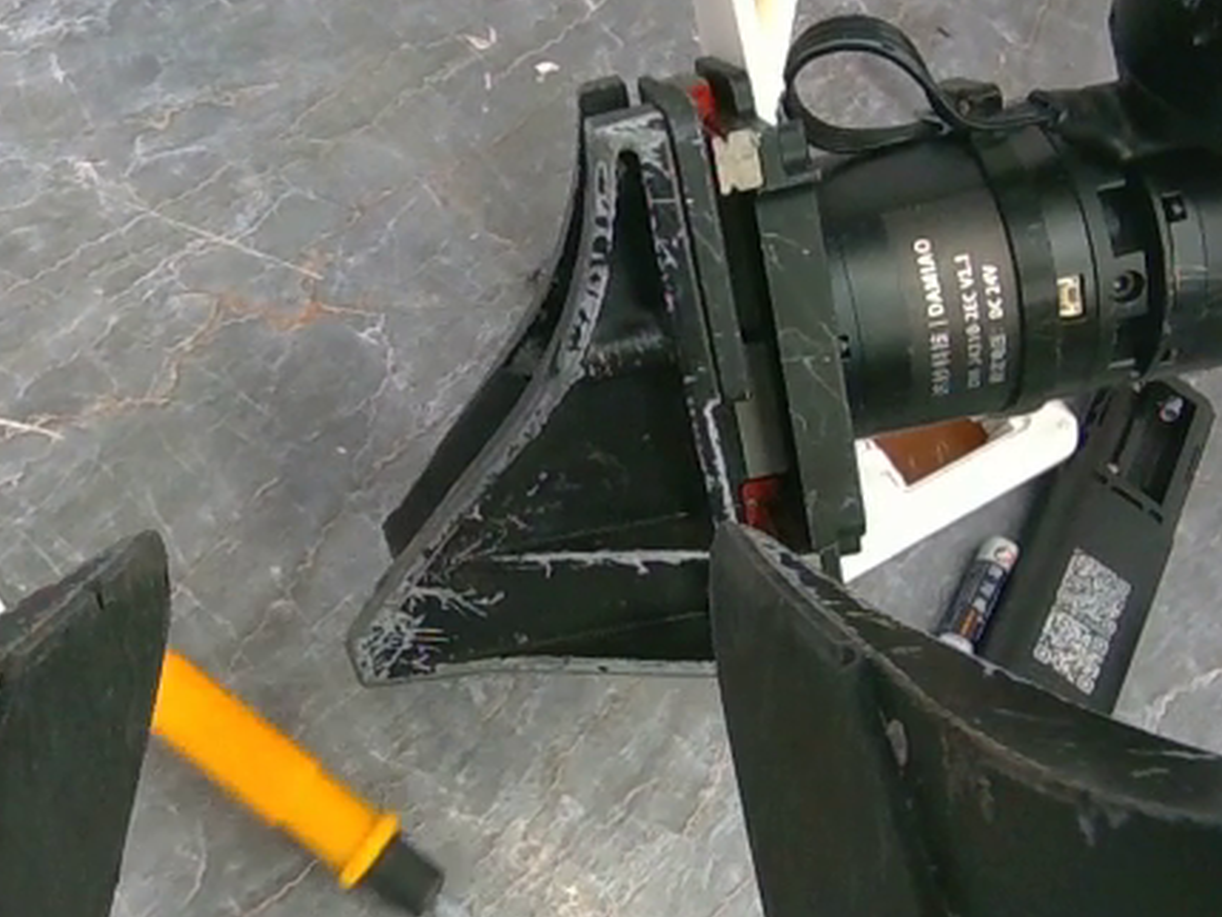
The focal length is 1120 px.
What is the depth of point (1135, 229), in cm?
18.7
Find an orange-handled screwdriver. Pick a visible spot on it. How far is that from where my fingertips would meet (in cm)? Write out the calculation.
Where the fingertips would meet: pixel (435, 564), depth: about 14.9 cm
Orange-handled screwdriver: pixel (203, 721), depth: about 25.3 cm
Forward = object depth - fingertip depth = 25.3 - 14.9 = 10.4 cm
Right of the fingertips: about -5.4 cm
Down from the fingertips: about 4.9 cm
Distance = sqrt(forward^2 + right^2 + down^2) = sqrt(10.4^2 + (-5.4)^2 + 4.9^2) = 12.7 cm
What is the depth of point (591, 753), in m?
0.287
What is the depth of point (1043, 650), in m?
0.307
